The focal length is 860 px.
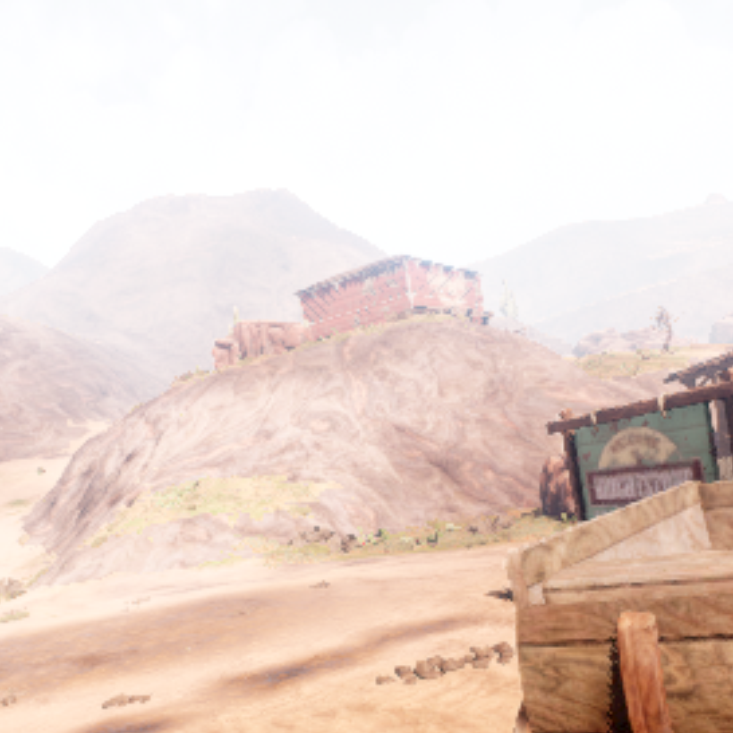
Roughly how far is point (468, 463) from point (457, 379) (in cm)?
457

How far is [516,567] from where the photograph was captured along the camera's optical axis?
9.45 ft

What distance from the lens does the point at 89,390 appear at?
66.5m

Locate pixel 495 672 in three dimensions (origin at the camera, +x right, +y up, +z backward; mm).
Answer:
(1158, -2766, -7343)

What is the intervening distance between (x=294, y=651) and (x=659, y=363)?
36347 mm

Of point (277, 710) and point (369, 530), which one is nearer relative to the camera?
point (277, 710)

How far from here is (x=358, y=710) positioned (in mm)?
6599

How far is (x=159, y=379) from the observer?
76829mm

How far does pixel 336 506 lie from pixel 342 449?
3756 mm

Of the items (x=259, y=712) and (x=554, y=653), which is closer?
(x=554, y=653)

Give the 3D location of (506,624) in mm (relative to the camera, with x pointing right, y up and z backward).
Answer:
(1631, -3046, -9665)

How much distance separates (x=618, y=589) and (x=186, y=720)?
18.0 feet

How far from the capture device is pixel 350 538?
23.3 meters

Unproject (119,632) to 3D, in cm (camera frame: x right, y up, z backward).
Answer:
(-446, -483, -1477)

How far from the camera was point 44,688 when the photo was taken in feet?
34.4

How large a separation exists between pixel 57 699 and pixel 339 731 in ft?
16.7

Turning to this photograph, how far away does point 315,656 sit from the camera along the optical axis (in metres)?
9.55

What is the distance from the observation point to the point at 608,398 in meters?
35.5

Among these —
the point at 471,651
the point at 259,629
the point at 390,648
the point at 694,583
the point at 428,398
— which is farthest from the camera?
the point at 428,398

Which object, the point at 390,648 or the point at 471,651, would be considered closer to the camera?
the point at 471,651

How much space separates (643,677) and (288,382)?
3266 centimetres

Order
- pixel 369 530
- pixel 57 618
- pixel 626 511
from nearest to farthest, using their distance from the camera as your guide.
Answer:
1. pixel 626 511
2. pixel 57 618
3. pixel 369 530

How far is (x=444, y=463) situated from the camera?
98.1 feet
